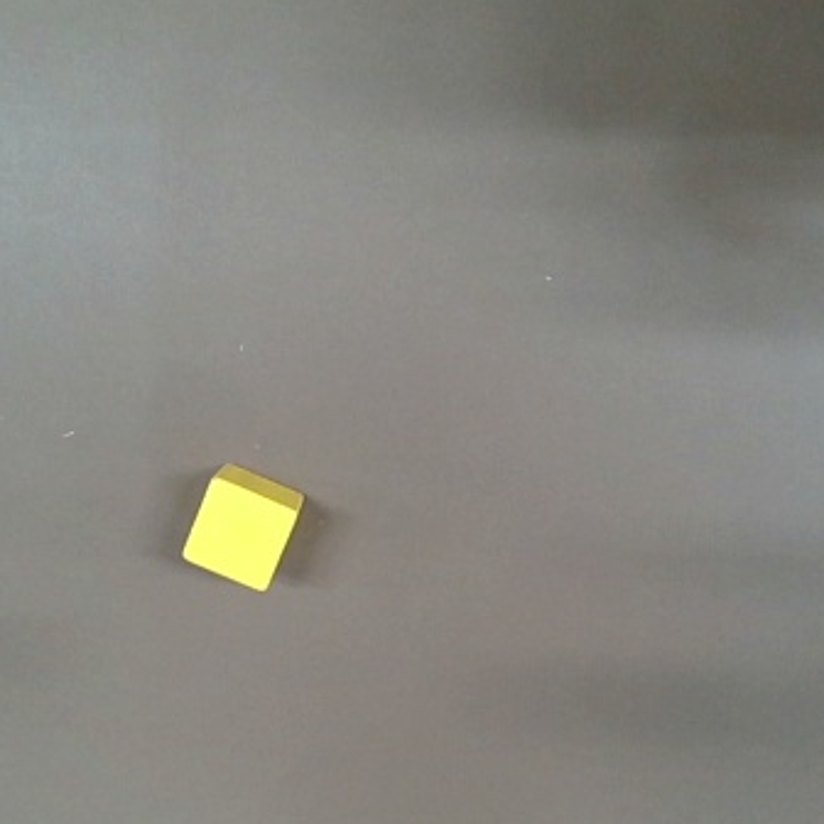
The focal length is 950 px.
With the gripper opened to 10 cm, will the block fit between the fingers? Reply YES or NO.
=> YES
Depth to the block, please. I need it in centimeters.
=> Depth: 51.1 cm.
